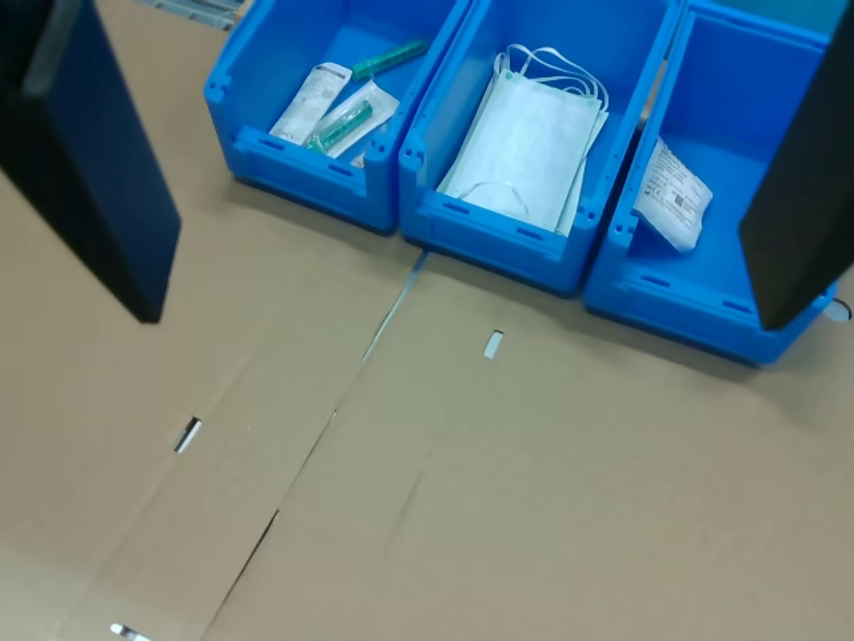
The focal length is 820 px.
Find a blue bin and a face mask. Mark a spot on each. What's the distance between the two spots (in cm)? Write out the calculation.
Blue bin: pixel (286, 36), depth ≈ 68.9 cm
Face mask: pixel (517, 167), depth ≈ 69.3 cm
Gap in the image plane ≈ 22.0 cm
Depth gap = 69.3 − 68.9 = 0.4 cm
Straight-line distance = √(gap in the image plane² + depth gap²) = √(22.0² + 0.4²) = 22.0 cm
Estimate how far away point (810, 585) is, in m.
0.531
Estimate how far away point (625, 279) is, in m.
0.597
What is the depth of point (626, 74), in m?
0.728
